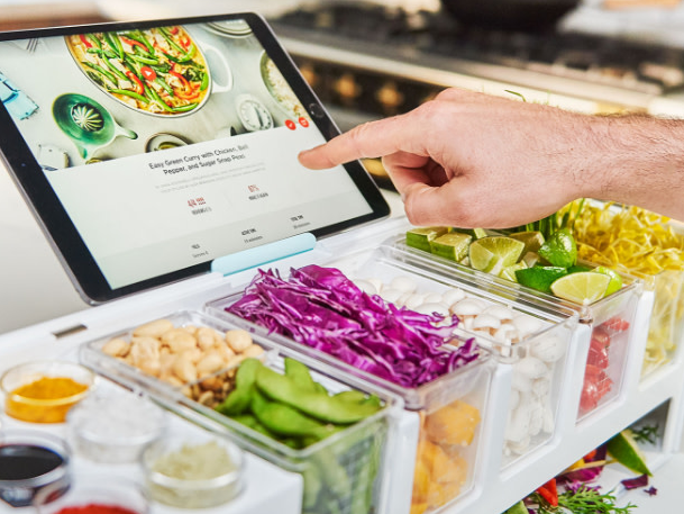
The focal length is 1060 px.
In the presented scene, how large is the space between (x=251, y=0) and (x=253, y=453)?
324 centimetres

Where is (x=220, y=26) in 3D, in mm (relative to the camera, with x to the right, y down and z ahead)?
(-128, -243, 1123)

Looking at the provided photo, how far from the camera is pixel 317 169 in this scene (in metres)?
1.06

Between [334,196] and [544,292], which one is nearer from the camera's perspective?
[544,292]

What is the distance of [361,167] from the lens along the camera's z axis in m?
1.15

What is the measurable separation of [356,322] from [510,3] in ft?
7.34

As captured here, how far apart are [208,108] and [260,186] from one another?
0.09 m

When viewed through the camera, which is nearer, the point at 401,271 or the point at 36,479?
the point at 36,479

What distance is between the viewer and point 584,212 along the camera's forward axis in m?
1.15

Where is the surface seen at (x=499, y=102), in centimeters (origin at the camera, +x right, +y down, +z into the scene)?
(15, -14, 99)

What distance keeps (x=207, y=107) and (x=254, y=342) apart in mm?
315

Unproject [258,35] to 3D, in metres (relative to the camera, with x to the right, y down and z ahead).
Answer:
(-0.09, -0.24, 1.15)

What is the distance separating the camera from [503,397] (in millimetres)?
793

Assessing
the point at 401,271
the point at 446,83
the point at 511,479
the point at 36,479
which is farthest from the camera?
the point at 446,83

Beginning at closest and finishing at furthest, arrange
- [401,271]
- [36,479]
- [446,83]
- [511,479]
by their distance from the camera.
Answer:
[36,479], [511,479], [401,271], [446,83]

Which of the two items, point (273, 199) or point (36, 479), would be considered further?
point (273, 199)

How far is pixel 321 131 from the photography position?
1130mm

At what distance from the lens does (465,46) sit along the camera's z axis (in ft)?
9.38

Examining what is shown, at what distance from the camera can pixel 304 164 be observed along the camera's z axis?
1054mm

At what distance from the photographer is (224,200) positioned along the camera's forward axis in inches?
39.6

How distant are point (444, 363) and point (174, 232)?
298 millimetres

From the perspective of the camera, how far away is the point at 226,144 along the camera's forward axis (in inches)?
40.9

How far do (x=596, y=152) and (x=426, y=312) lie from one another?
0.76 ft
